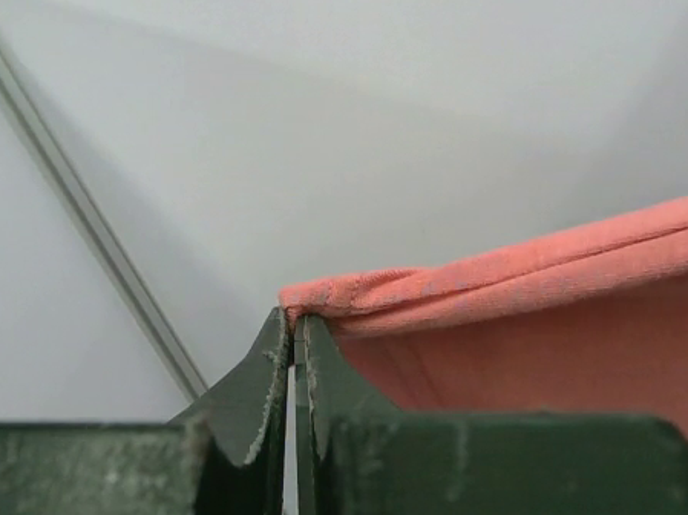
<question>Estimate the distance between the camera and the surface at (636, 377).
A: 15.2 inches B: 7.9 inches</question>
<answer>B</answer>
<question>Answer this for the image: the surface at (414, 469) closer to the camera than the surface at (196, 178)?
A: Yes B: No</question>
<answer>A</answer>
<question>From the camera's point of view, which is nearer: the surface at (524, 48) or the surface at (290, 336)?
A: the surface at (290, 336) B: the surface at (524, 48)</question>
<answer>A</answer>
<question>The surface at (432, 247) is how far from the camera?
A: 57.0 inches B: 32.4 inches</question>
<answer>B</answer>
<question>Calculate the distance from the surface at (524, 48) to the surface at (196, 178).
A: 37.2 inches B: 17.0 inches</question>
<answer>B</answer>
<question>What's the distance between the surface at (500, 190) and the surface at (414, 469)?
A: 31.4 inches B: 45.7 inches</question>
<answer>A</answer>
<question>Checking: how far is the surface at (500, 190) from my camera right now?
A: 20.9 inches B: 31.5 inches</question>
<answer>B</answer>
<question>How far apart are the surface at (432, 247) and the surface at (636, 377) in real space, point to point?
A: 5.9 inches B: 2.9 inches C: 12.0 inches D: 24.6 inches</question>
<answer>D</answer>
